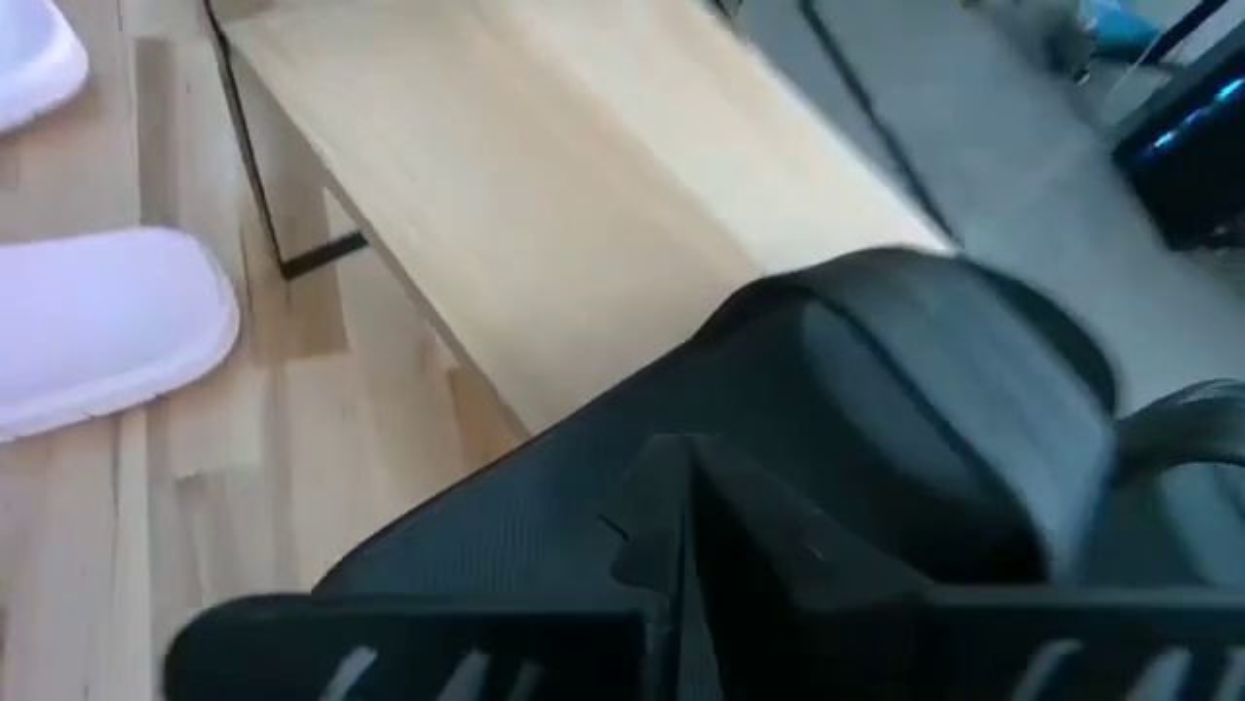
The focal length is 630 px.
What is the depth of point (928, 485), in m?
0.159
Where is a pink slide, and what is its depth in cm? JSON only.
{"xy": [119, 308], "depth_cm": 27.1}
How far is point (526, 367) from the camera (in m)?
0.184
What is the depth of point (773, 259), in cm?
23.3
